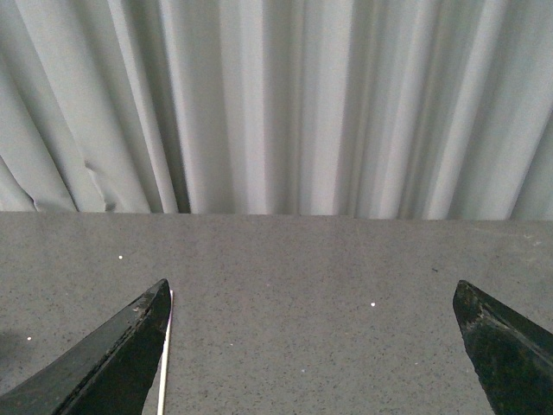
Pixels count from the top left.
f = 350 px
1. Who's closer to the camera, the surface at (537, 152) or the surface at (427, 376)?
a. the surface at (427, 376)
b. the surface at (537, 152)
a
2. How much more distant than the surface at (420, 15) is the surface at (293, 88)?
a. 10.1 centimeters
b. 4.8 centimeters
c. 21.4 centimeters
a
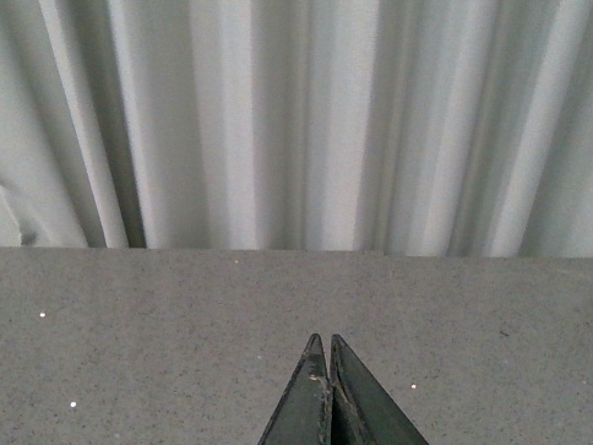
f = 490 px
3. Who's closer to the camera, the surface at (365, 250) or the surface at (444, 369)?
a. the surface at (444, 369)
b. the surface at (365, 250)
a
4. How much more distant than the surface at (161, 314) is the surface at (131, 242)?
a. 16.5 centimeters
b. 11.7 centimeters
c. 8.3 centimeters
a
